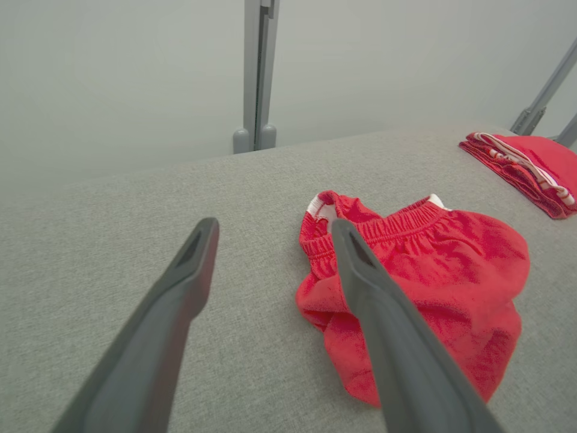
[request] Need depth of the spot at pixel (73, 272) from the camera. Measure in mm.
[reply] 255 millimetres.
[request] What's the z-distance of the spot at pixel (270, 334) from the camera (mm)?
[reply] 233 millimetres.
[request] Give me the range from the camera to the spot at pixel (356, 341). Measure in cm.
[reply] 19.3 centimetres.
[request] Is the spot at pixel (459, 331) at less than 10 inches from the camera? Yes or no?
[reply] Yes.
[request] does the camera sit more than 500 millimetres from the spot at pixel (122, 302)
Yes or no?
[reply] No.
